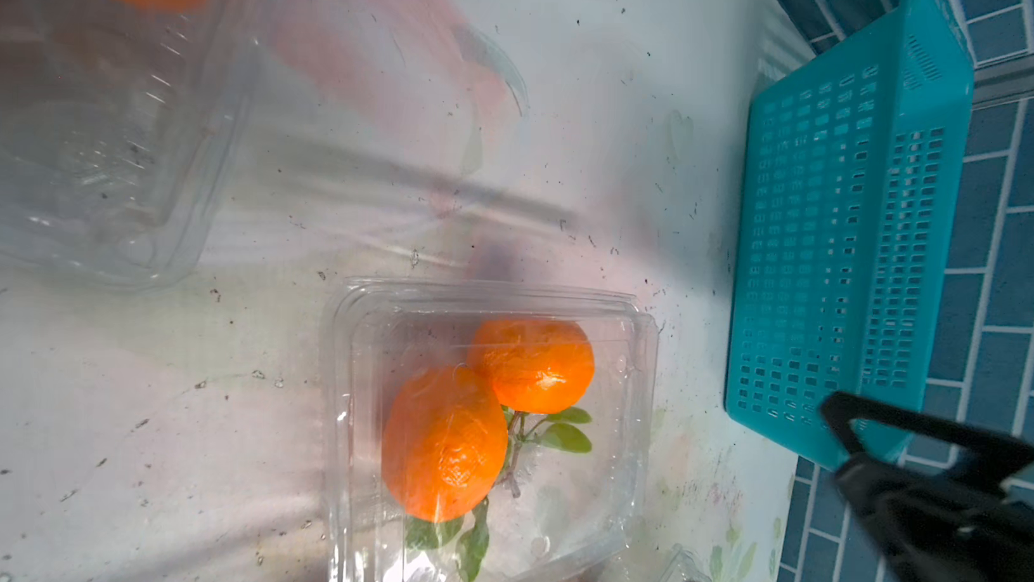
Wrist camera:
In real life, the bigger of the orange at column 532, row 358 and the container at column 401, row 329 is the container.
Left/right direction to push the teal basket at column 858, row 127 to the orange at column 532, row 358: left.
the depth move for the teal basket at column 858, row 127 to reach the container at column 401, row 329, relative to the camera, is closer
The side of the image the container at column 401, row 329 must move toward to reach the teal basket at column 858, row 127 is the right.
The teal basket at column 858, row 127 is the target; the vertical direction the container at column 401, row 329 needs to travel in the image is up.
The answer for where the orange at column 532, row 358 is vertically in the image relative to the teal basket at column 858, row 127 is down.
